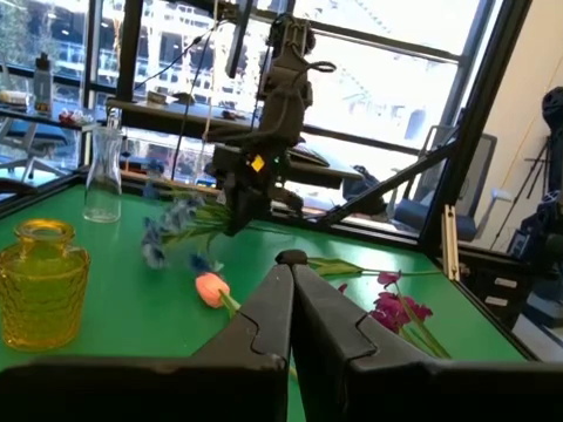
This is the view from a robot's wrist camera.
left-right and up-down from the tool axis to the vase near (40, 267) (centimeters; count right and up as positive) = [-18.4, -8.7]
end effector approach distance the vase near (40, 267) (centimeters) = 17.2
